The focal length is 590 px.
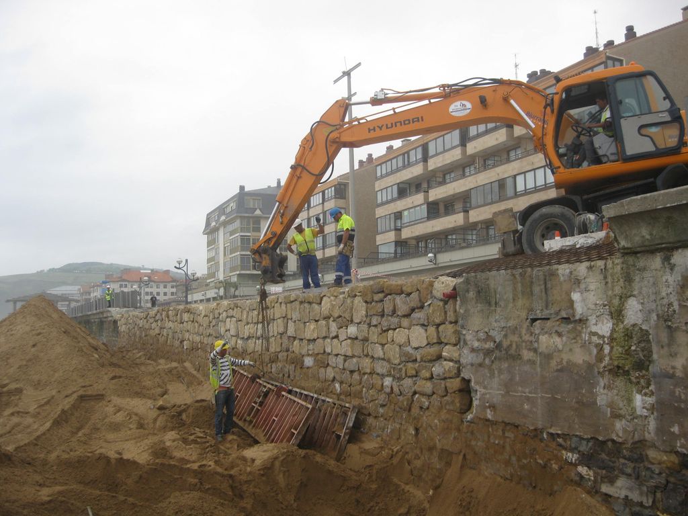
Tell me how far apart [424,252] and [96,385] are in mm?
25570

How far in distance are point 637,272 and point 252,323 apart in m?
7.62

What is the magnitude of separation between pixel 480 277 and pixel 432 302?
844 millimetres

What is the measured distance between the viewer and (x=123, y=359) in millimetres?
16656

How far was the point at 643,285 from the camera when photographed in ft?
15.3

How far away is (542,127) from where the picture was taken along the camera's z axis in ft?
27.6

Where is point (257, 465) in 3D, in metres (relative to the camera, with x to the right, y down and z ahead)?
(-1.04, 2.50, 7.09)

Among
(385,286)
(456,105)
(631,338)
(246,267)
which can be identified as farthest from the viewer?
(246,267)

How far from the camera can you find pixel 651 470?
451cm

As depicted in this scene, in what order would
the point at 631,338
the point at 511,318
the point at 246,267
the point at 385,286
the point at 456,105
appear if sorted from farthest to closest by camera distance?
the point at 246,267, the point at 456,105, the point at 385,286, the point at 511,318, the point at 631,338

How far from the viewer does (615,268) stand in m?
4.84

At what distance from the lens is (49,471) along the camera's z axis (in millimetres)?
6867

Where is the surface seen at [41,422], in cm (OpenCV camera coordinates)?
(-515, 281, 1004)

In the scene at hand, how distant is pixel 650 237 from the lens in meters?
4.62

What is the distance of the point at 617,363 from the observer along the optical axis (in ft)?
15.7

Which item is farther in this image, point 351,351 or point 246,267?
point 246,267

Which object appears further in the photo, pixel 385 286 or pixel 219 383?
pixel 219 383

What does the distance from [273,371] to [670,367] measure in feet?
22.6

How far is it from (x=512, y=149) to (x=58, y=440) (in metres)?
31.2

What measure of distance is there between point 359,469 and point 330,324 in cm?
221

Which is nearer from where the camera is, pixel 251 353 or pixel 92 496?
pixel 92 496

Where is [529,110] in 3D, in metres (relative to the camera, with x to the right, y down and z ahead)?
(2.83, -2.25, 8.98)

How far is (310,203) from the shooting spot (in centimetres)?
5553
